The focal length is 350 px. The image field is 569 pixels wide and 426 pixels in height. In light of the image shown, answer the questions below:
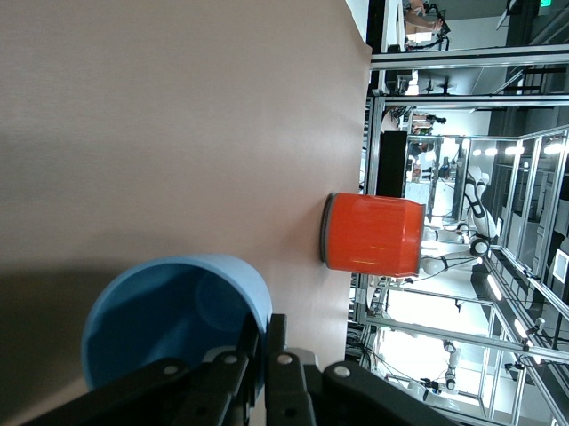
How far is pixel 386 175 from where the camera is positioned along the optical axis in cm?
177.8

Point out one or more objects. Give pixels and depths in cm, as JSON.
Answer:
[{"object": "can", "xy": [372, 233], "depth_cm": 69.4}, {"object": "light-blue cup", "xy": [173, 323], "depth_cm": 20.2}]

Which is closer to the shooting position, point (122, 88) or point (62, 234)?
point (62, 234)

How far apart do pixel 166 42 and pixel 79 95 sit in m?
0.088

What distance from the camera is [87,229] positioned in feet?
0.653

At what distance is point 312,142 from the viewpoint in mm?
615

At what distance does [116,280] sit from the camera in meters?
0.148

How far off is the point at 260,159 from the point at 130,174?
20.8 cm

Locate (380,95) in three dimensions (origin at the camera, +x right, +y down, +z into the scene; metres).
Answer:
(0.457, -0.599, 1.691)

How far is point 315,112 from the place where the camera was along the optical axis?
61.4 cm

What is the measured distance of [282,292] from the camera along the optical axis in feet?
1.768

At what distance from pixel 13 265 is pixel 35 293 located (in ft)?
0.063

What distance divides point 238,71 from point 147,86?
13.5 centimetres

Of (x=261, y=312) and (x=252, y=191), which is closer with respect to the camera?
(x=261, y=312)

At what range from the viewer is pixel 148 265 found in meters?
0.151

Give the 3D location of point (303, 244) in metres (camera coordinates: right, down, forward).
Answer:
(0.029, 0.050, 0.622)

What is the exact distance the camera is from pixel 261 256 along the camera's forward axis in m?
0.447
